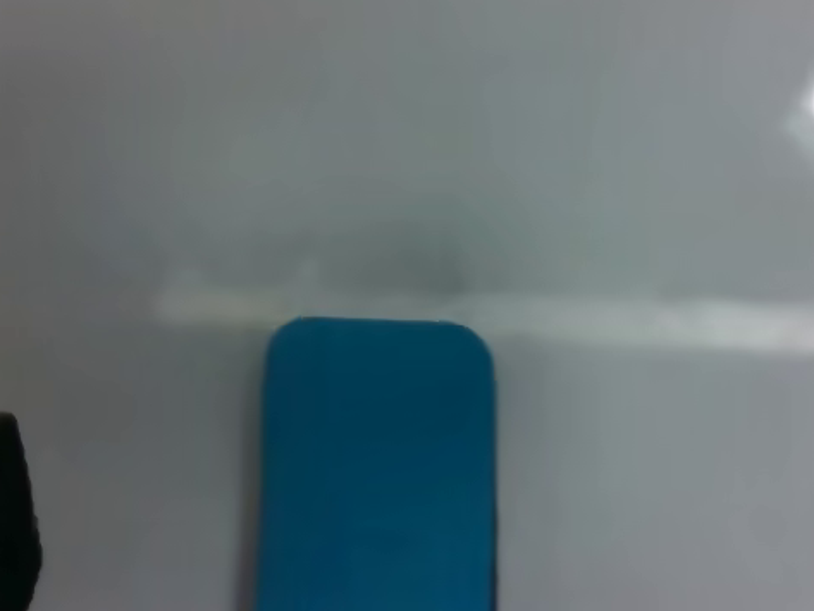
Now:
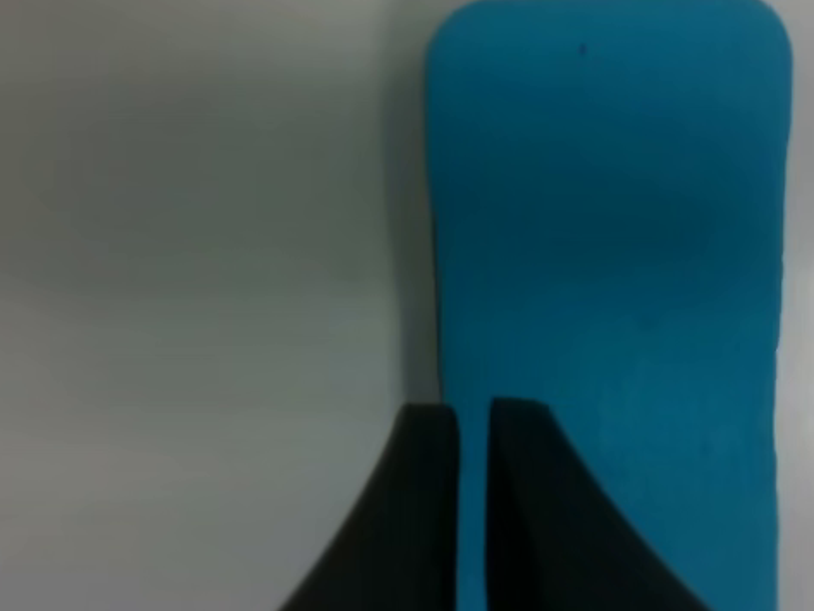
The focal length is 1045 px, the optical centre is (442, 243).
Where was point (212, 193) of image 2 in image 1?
[89, 433]
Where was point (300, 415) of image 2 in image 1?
[122, 603]
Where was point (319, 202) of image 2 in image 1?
[162, 444]
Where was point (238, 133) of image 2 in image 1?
[115, 394]
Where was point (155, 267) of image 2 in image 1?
[39, 484]
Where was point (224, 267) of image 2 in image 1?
[87, 487]
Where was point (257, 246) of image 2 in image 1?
[113, 473]
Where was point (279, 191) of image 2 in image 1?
[136, 435]
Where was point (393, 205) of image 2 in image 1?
[212, 450]
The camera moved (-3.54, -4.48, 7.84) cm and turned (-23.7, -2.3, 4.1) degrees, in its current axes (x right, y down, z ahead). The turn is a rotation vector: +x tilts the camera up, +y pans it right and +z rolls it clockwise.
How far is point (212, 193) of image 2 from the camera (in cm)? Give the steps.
Match in image 1: (89, 433)
Lens distortion: small
Without the rotation = (89, 433) rotated by (23.7, 2.3, -4.1) degrees = (132, 18)
Shift in y = 18 - 193 = -175 px
Pixels from centre = 18 - 243 = -225 px
Depth = (focal length × move down - pixels from centre × move ahead) / shift = (1045 × (-4.48) - (-225) × 7.84) / (-175) = (-4681.6 - (-1764)) / (-175) = -2917.6 / (-175) = 16.7 cm
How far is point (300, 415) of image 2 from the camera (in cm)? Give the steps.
Match in image 1: (122, 603)
Lens distortion: small
Without the rotation = (122, 603) rotated by (23.7, 2.3, -4.1) degrees = (194, 175)
Shift in y = 175 - 415 = -240 px
Pixels from centre = 175 - 243 = -68 px
Depth = (focal length × move down - pixels from centre × move ahead) / shift = (1045 × (-4.48) - (-68) × 7.84) / (-240) = (-4681.6 - (-533.12)) / (-240) = -4148.48 / (-240) = 17.3 cm
